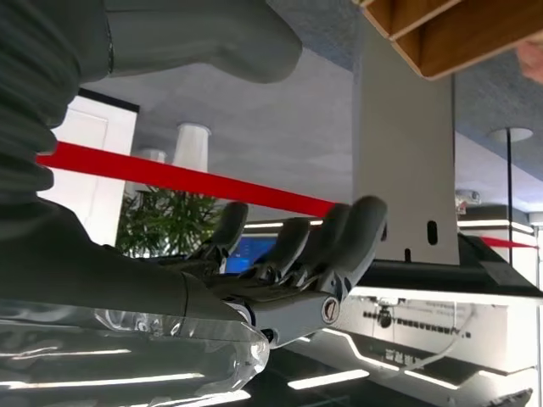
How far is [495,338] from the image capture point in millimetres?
3955

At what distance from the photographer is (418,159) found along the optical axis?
2.368 ft

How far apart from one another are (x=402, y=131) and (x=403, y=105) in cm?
5.9

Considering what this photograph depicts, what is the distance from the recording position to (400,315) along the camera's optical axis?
4.77 meters

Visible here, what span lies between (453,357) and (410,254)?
4463 mm

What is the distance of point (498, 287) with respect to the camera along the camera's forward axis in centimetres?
63.2

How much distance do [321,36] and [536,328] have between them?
467.6cm

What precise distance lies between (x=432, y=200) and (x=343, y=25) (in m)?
1.06

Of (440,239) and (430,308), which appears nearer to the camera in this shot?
(440,239)

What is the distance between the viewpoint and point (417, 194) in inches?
27.70

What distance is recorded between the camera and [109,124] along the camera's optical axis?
93.32 inches

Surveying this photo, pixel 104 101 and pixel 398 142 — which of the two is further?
pixel 104 101

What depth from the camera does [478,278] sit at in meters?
0.65

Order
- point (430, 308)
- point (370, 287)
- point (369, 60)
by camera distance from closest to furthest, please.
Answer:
point (370, 287) < point (369, 60) < point (430, 308)

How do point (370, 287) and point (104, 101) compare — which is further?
point (104, 101)

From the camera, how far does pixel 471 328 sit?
416.0 centimetres

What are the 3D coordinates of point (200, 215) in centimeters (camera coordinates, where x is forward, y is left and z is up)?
(283.0, 53.0, -9.4)

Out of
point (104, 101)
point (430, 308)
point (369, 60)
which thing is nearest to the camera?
point (369, 60)

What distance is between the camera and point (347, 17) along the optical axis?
143.1 cm

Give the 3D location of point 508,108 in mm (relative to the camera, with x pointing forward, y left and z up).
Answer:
(1947, -1335, 534)

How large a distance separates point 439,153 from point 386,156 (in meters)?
0.11

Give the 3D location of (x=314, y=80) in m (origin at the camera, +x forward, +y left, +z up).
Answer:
(1.942, -0.232, 0.654)

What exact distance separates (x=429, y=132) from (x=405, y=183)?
4.98 inches
